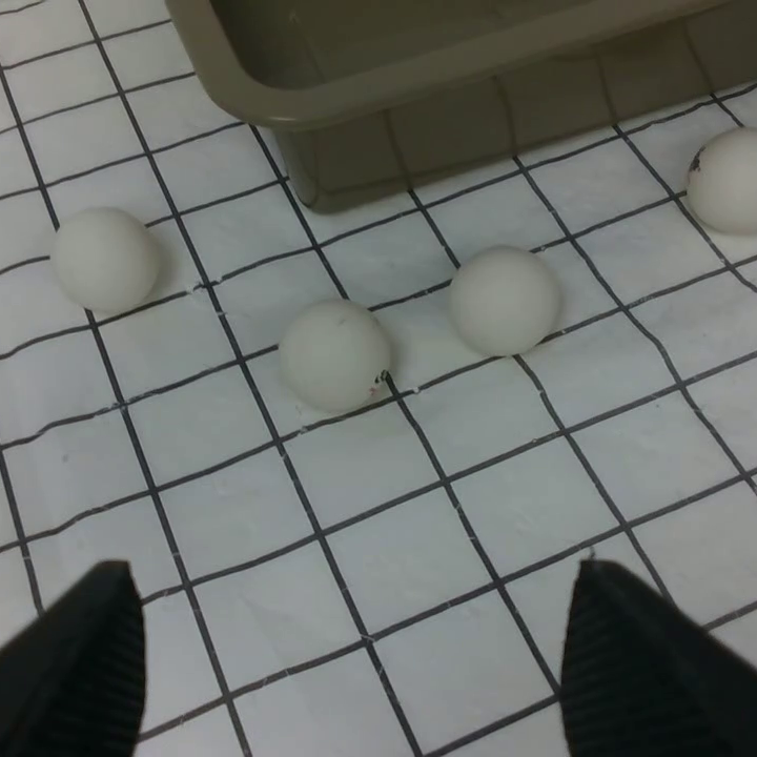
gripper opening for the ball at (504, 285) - 0.04 meters
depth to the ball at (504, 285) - 0.34 meters
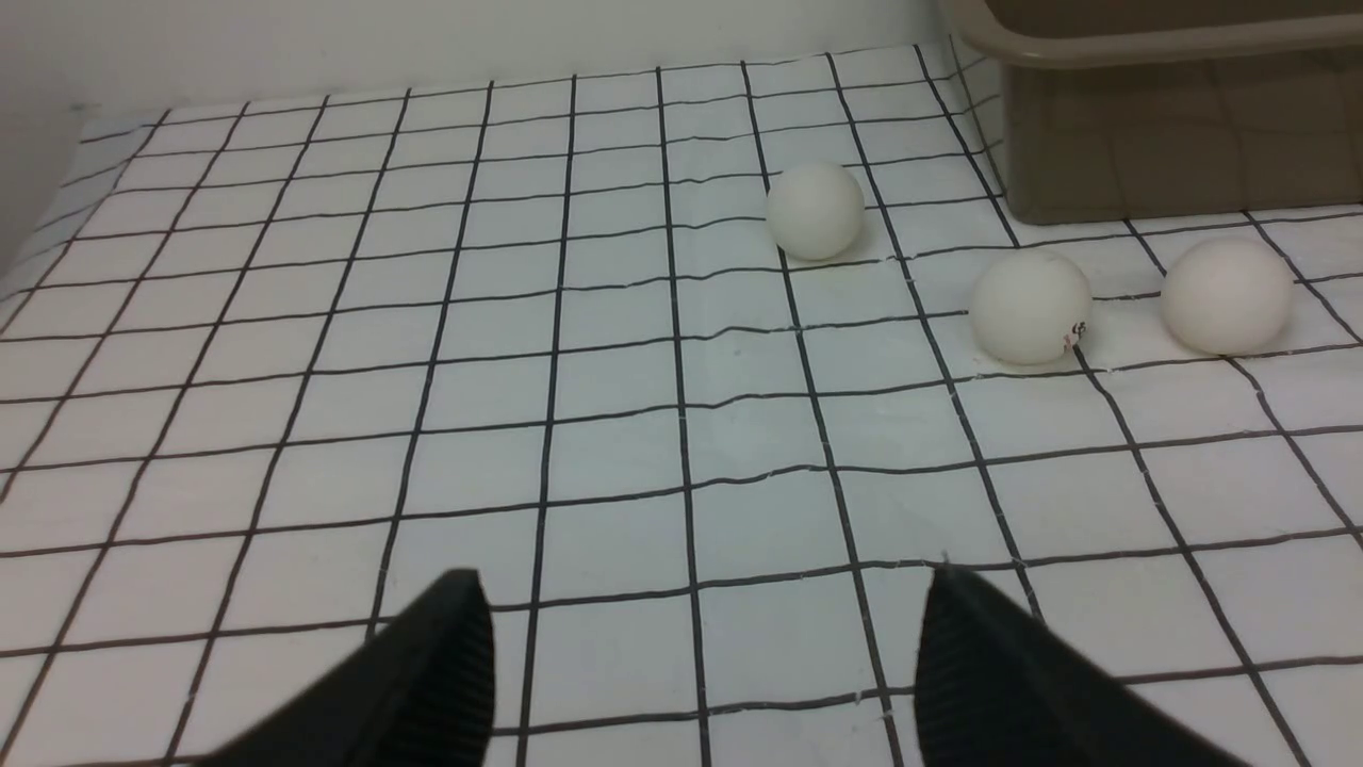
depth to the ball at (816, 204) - 0.39 meters
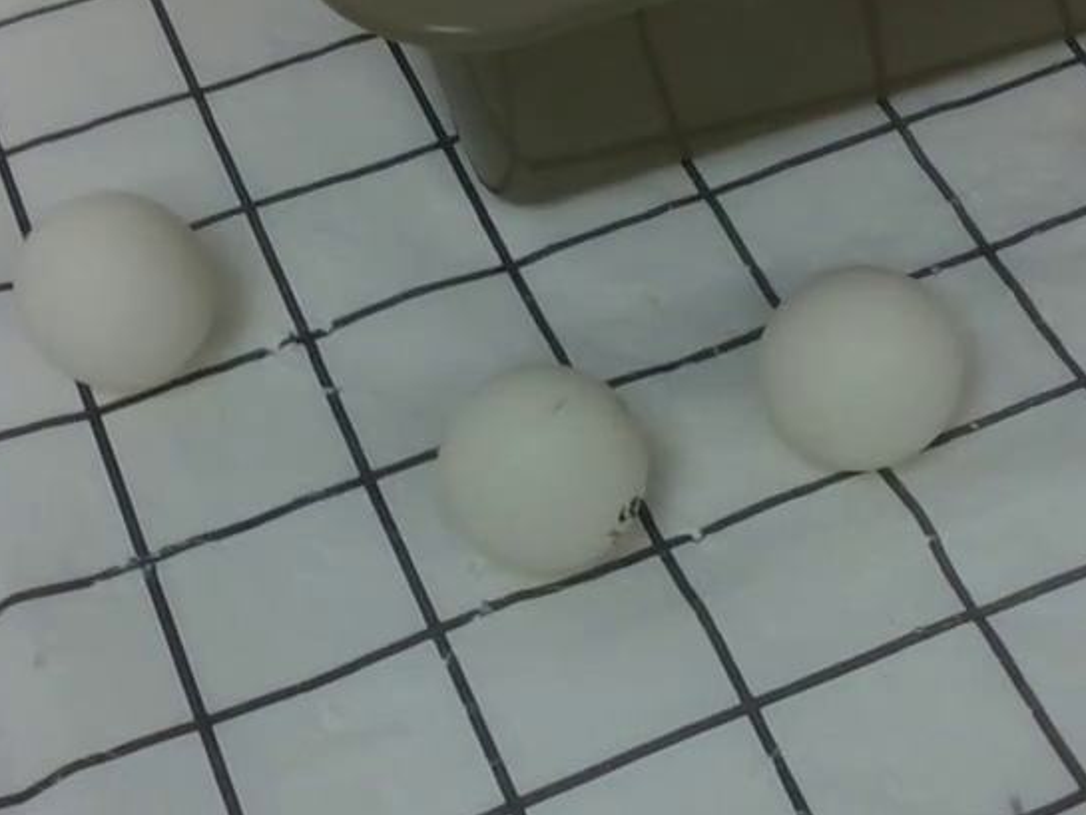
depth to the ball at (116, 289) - 0.36 meters
